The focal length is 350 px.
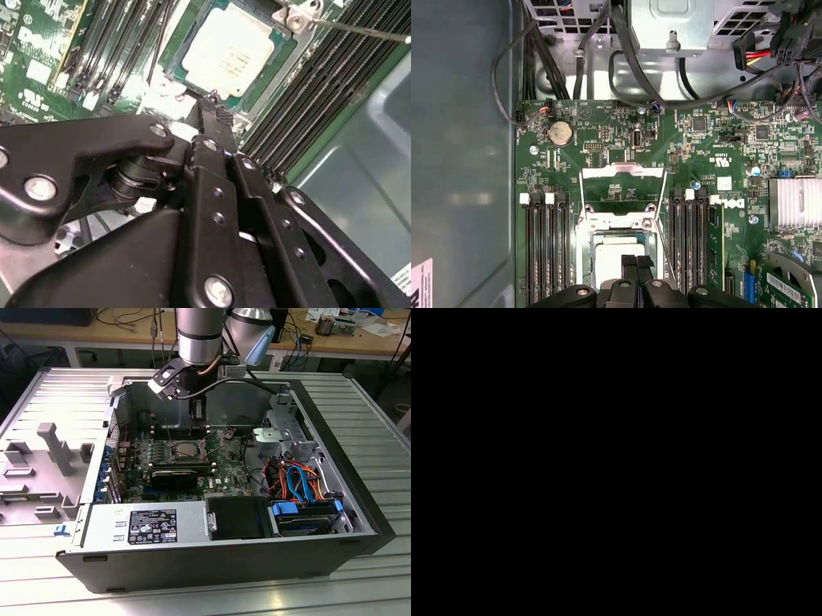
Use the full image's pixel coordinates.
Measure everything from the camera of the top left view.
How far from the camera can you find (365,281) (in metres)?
0.102

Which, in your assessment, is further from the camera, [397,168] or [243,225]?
[397,168]

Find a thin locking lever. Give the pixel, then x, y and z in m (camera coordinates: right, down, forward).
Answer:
[359, 30], at (0.067, -0.054, 0.154)

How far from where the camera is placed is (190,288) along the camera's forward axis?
0.210ft

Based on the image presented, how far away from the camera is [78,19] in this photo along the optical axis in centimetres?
16.2

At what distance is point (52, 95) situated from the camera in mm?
217

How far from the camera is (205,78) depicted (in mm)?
205

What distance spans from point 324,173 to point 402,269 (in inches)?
3.39

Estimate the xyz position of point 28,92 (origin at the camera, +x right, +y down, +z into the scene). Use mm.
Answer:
(-114, -39, 215)

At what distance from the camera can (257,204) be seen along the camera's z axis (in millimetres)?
106

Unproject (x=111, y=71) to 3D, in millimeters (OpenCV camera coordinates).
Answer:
(-57, -50, 205)

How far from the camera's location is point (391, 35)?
5.43 inches

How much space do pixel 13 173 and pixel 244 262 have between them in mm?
58

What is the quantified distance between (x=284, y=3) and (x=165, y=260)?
0.162 meters

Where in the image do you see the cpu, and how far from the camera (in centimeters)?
(229, 54), 19.8 centimeters

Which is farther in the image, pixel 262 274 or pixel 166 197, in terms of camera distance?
pixel 166 197

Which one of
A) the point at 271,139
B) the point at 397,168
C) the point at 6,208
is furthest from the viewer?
the point at 271,139

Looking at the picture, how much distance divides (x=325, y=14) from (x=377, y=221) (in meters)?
0.114

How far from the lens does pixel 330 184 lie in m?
0.221
